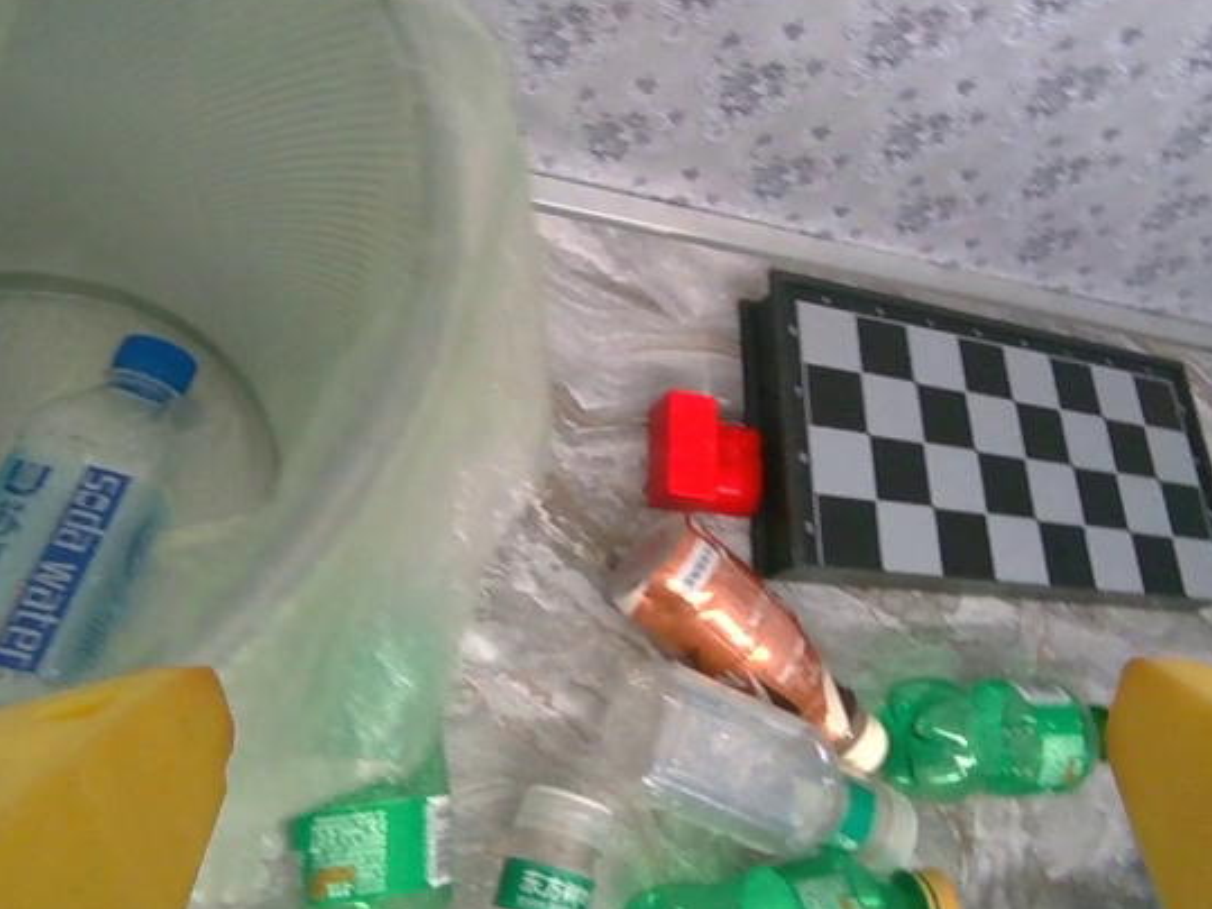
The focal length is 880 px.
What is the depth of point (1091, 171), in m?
0.59
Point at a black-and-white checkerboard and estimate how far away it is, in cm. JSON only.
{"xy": [952, 450], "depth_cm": 53.5}
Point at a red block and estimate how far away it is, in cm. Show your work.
Location: (703, 470)
Opposite edges: (705, 396), (705, 510)
Span in pixels = 510 − 396 = 114 px
Actual span ≈ 6.4 cm
Depth = focal length × actual span ÷ span in pixels = 880 × 6.4 ÷ 114 = 49.4 cm
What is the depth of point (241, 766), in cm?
13.2
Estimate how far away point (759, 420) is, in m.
0.52
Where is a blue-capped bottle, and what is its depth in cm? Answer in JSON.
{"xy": [25, 595], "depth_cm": 31.1}
